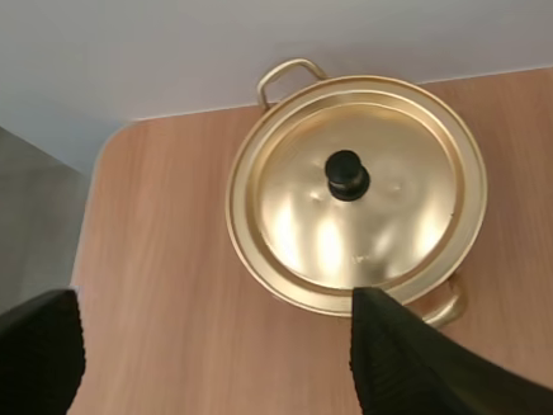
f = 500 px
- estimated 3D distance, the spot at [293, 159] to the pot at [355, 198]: 0.057 metres
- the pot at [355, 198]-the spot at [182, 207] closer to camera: the pot at [355, 198]
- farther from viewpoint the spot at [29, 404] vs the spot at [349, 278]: the spot at [349, 278]
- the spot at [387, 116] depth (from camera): 0.339 metres
